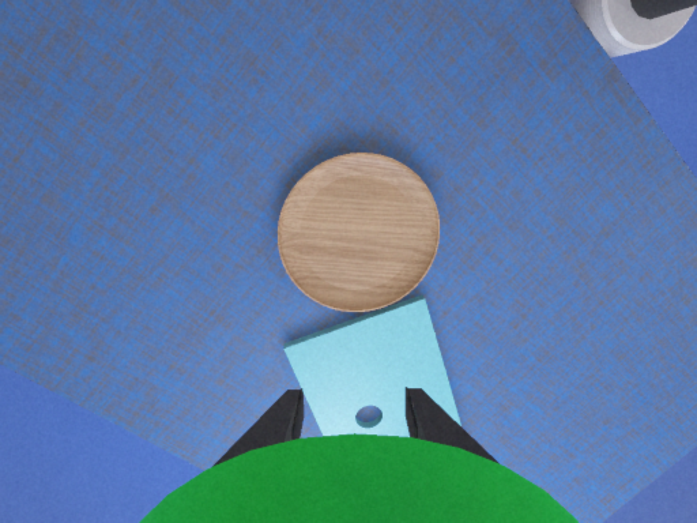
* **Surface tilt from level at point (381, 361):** 0 degrees
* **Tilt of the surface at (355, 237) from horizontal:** 0 degrees
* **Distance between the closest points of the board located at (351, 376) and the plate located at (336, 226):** 8mm
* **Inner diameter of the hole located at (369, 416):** 31mm
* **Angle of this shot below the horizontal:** 70 degrees
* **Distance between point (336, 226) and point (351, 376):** 164mm
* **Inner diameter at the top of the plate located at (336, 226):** 152mm
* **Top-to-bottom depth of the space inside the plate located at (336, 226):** 9mm
